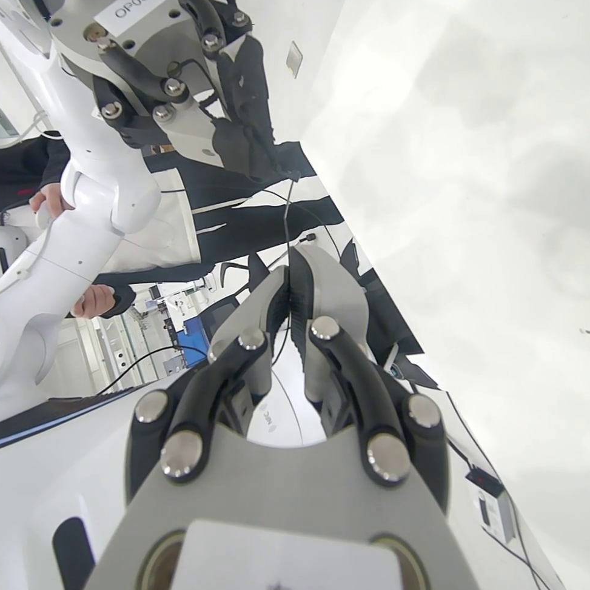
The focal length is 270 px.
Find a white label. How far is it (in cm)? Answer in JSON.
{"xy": [225, 563], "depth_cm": 4.4}
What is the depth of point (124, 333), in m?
4.19
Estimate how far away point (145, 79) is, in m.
0.11
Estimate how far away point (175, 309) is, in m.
4.30
